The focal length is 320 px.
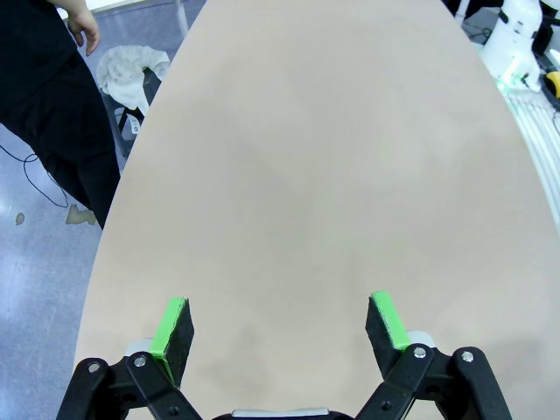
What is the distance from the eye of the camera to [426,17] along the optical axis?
1.892 feet

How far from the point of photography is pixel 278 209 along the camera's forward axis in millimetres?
349

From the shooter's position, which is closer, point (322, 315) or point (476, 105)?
point (322, 315)

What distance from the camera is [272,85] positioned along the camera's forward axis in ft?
1.472

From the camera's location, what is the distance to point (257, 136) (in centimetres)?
40.0

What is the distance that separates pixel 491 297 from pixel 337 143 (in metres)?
0.265

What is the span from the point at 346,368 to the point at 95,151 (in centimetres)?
86.7

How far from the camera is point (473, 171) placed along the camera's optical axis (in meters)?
0.370

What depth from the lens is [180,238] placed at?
33.6cm

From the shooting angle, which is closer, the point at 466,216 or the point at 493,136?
the point at 466,216

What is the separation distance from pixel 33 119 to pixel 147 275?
2.013 feet

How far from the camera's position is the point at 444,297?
296 millimetres

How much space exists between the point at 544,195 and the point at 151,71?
4.626 ft

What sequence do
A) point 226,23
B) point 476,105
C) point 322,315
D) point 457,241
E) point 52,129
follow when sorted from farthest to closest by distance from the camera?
point 52,129
point 226,23
point 476,105
point 457,241
point 322,315

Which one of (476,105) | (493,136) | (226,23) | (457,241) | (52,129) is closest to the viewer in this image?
(457,241)

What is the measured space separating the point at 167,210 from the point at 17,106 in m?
0.573

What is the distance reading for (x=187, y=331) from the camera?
0.123 metres

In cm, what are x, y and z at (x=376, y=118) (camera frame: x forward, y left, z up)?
(41.2, -13.5, 13.5)

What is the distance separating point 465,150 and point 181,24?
1.145 meters

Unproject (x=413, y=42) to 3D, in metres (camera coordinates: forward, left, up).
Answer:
(0.516, -0.261, 0.337)

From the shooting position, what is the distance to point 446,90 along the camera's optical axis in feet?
1.464

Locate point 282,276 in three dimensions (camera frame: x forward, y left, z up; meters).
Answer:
(0.314, -0.003, -0.060)

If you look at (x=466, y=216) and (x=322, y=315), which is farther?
(x=466, y=216)
